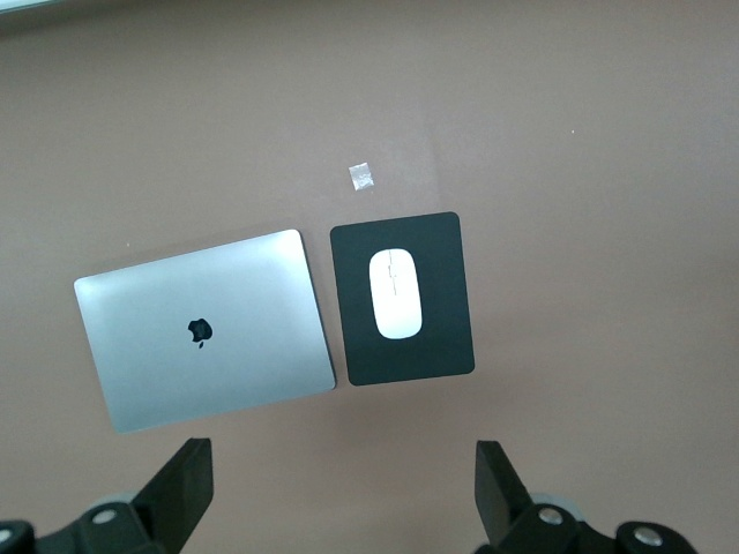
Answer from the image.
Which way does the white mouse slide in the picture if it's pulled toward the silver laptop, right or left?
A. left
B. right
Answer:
A.
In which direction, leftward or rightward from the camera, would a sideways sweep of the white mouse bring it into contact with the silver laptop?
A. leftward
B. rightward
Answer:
A.
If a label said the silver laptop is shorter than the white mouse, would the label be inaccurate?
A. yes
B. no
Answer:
A.
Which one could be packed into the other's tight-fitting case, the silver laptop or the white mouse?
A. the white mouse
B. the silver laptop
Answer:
A.
